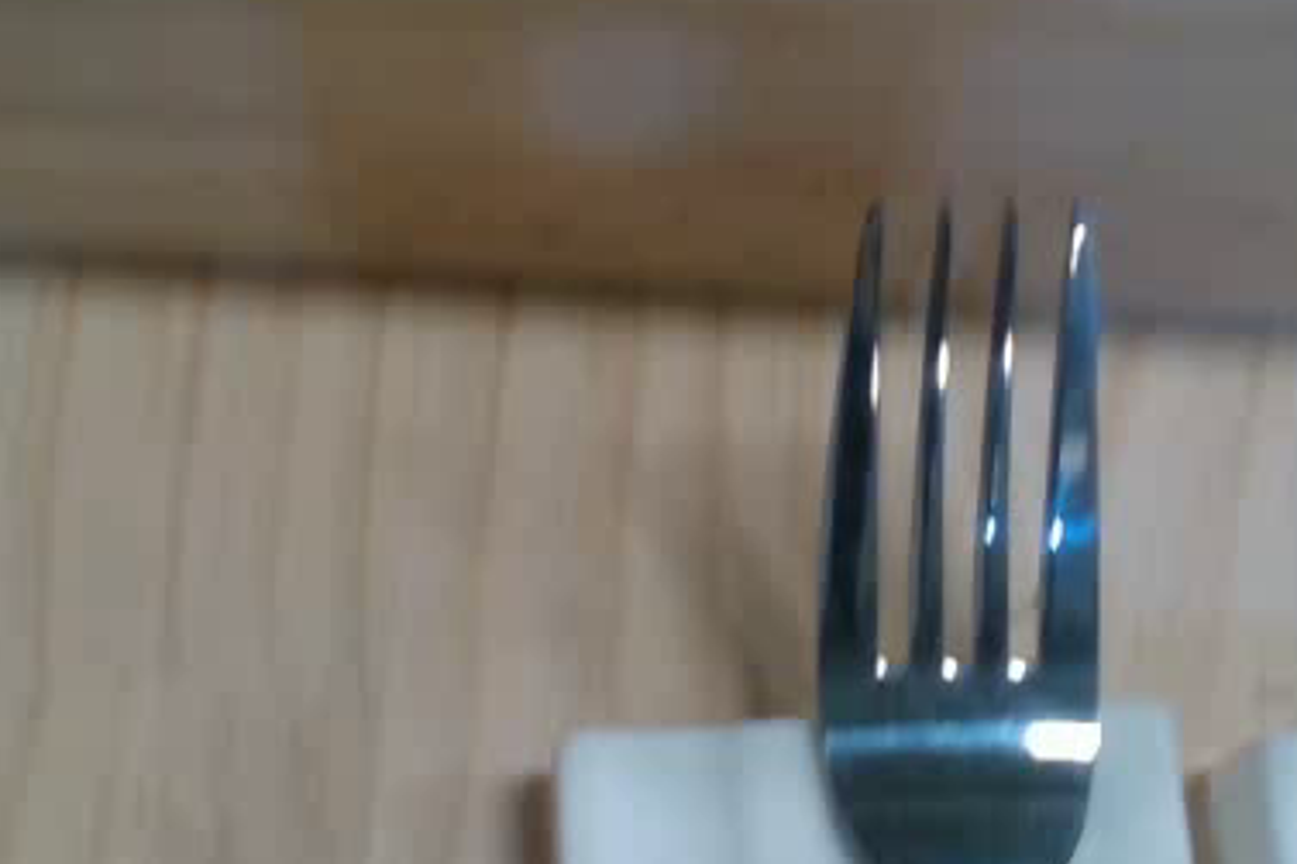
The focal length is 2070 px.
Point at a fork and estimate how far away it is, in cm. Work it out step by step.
Location: (958, 759)
Opposite edges: (827, 776), (1088, 776)
Size in the image = 1088 − 827 = 261 px
True size ≈ 3.0 cm
Depth = focal length × true size ÷ size in the image = 2070 × 3.0 ÷ 261 = 23.8 cm
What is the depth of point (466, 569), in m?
0.267
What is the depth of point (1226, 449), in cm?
27.8
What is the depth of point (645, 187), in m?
0.259
